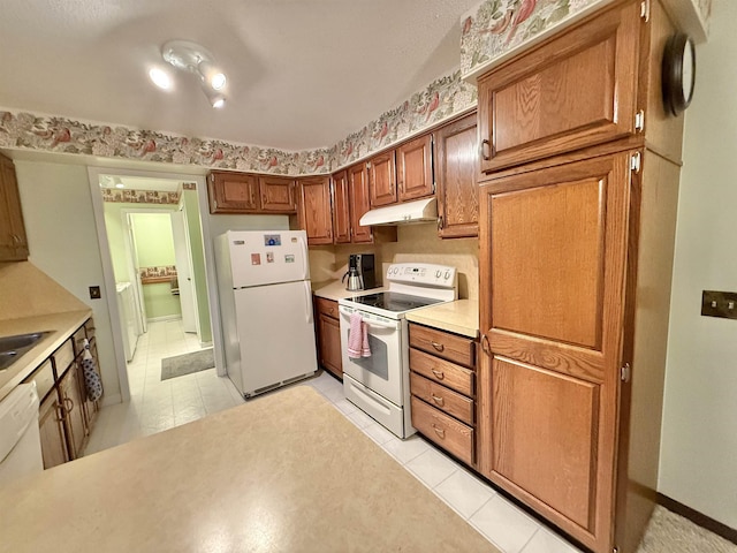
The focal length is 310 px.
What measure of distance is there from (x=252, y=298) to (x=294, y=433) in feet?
7.06

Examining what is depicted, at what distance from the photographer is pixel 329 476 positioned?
0.60 m

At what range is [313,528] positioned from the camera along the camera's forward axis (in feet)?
1.60

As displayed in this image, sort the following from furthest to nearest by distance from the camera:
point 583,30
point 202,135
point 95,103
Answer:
point 202,135, point 95,103, point 583,30

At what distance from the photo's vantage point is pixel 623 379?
1127mm

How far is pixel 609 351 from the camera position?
1129mm

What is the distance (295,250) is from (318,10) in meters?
1.88

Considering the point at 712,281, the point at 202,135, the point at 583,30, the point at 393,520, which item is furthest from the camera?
the point at 202,135

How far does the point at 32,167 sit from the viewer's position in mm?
2367

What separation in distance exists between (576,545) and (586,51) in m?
2.01

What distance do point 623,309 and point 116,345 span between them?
362cm

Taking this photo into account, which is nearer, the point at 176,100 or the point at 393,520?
the point at 393,520

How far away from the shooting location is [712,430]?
4.51ft

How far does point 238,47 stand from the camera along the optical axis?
153 cm

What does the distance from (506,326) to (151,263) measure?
655cm

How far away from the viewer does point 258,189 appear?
10.0ft

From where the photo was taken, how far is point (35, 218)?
94.7 inches

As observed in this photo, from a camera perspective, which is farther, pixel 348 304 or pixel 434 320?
pixel 348 304

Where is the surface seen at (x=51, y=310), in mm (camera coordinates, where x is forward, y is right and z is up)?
(2502, -2576, -276)

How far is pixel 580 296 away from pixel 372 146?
1.96 meters

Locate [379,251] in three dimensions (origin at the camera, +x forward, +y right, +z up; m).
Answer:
(3.19, 0.11, 0.26)

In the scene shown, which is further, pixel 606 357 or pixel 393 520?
pixel 606 357

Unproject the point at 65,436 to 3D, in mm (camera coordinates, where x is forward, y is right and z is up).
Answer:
(1737, -1711, -899)
